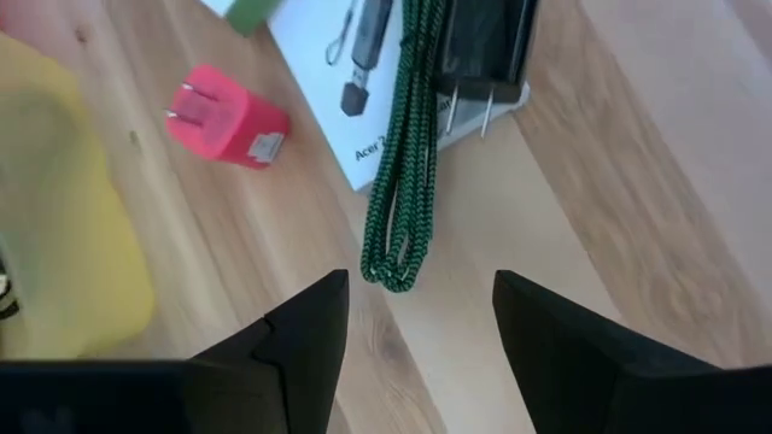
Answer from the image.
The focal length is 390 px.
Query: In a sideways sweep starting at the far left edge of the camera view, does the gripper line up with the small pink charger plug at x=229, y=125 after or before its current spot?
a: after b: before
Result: b
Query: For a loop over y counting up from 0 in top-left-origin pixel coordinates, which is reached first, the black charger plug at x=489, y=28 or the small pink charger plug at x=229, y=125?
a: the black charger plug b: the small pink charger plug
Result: a
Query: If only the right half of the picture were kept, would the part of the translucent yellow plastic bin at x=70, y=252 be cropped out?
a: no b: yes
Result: b
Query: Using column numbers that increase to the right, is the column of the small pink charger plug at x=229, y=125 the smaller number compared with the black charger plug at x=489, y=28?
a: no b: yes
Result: b
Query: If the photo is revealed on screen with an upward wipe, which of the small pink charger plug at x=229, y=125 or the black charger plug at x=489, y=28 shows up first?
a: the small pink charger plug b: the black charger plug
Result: a
